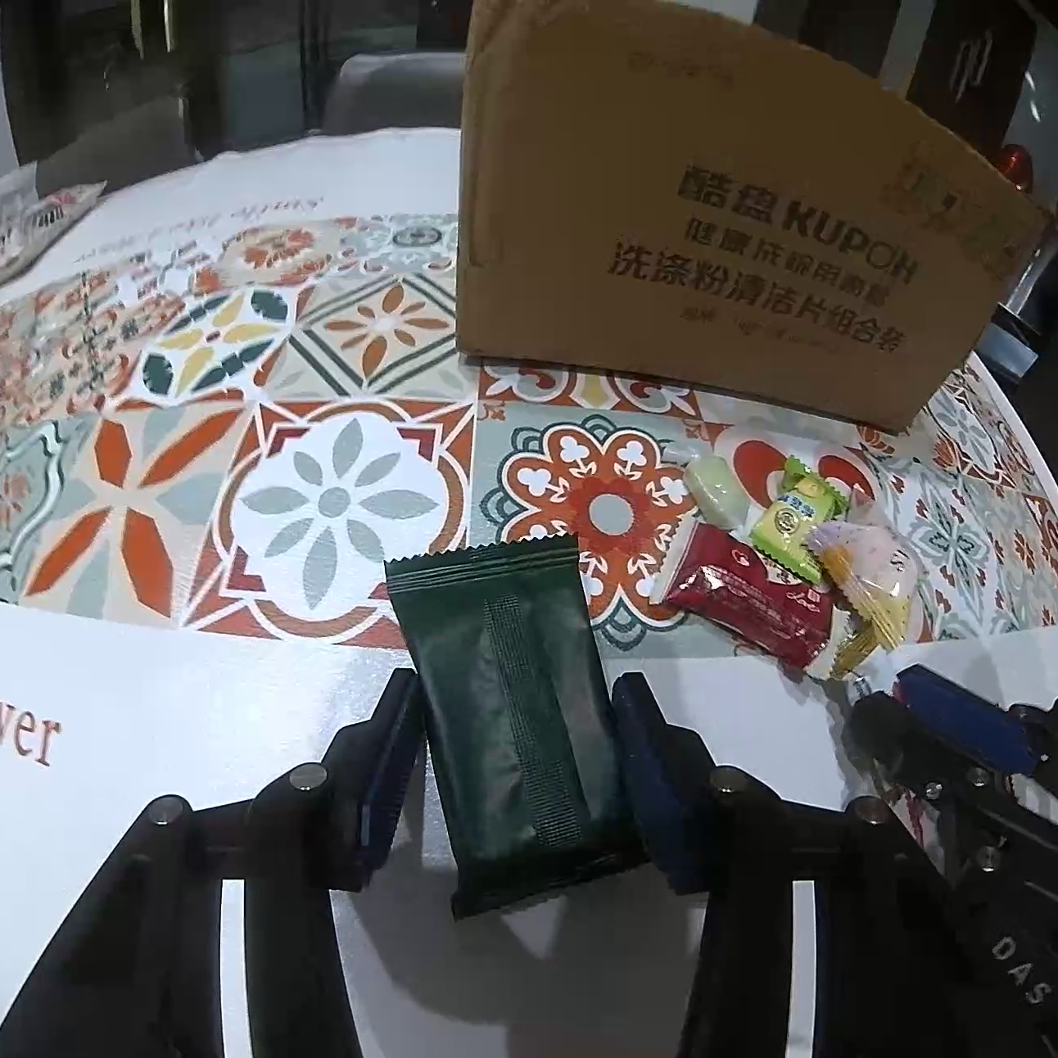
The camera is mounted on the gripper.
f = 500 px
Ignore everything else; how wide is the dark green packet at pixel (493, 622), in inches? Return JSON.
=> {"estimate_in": 1.7}
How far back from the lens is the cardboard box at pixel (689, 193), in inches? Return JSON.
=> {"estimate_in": 4.7}
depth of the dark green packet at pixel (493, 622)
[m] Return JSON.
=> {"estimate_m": 0.121}
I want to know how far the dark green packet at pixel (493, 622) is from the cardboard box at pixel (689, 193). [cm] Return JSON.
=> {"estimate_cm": 14.1}
